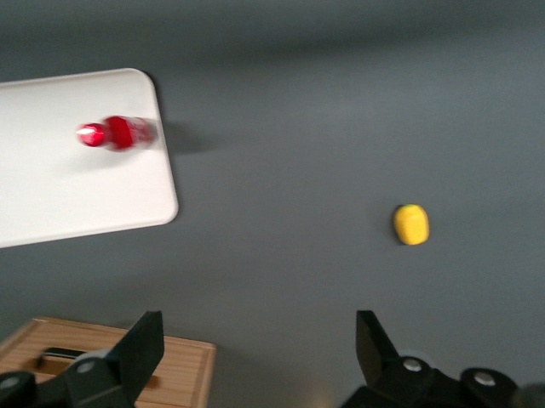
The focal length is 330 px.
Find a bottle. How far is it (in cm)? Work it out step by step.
Location: (120, 132)
Edges: (114, 116), (114, 150)
Apparent size = 150 − 116 = 34 px
Real size ≈ 4.5 cm
Depth = focal length × real size / apparent size = 330 × 4.5 / 34 = 43.7 cm
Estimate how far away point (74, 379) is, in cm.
9.1
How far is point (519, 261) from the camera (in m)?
0.675
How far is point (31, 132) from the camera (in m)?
0.540
